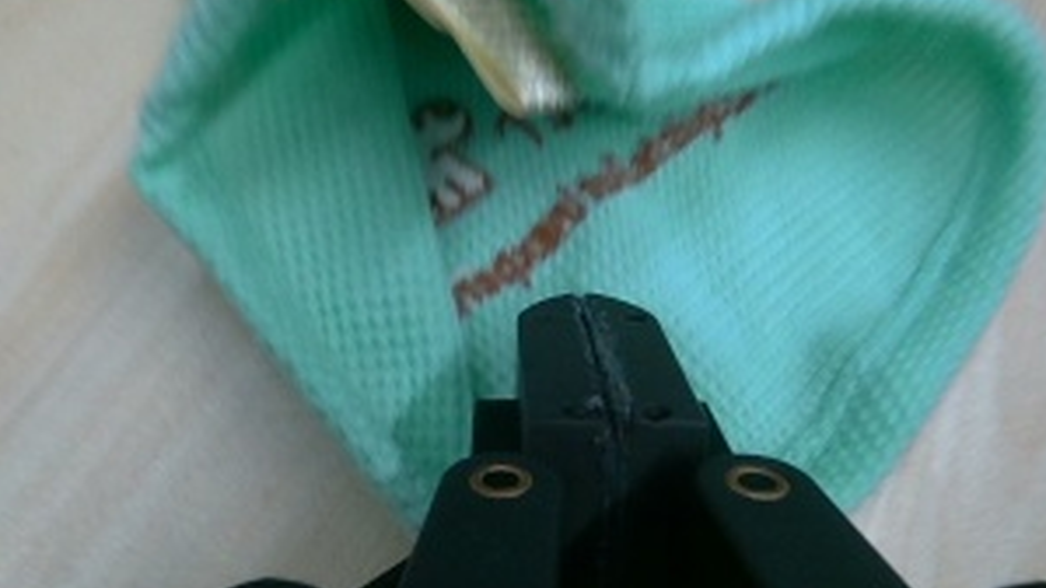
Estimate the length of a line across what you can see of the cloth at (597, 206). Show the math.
Actual size ≈ 13.0 cm
Endpoints: (155, 206), (1040, 206)
Apparent size = 1040 − 155 = 885 px
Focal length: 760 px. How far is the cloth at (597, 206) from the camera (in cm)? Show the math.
Distance = focal length × actual size ÷ apparent size = 760 × 13.0 ÷ 885 = 11.2 cm
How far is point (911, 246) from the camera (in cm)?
11.7
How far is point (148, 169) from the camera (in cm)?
9.6
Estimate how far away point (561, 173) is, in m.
0.11
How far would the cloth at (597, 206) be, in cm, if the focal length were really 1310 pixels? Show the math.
Distance = focal length × actual size ÷ apparent size = 1310 × 13.0 ÷ 885 = 19.2 cm
